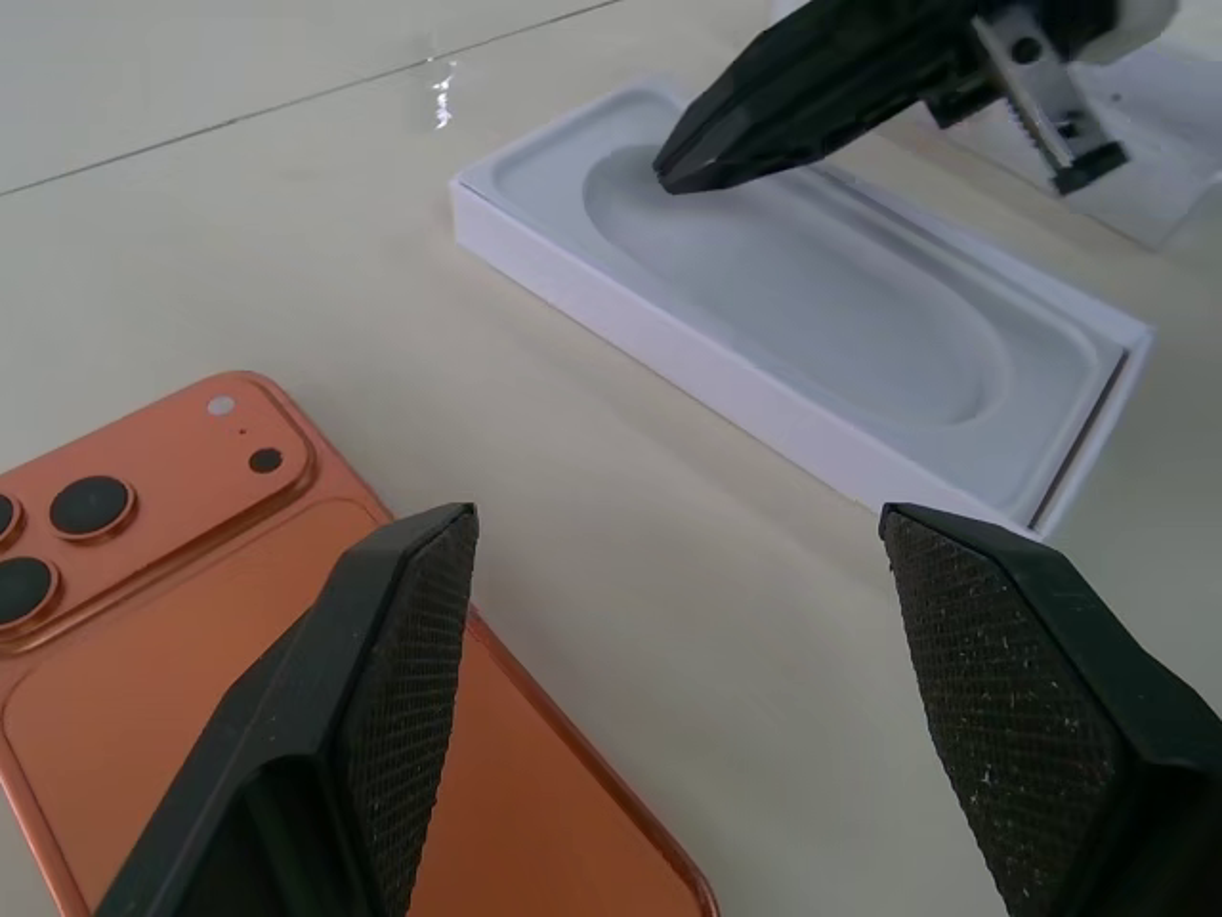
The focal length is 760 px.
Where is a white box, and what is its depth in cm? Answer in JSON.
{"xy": [902, 358], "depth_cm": 21.2}
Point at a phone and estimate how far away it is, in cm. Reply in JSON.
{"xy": [172, 539], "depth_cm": 14.6}
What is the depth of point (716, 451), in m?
0.191
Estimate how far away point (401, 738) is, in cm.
7.0
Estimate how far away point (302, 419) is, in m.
0.168
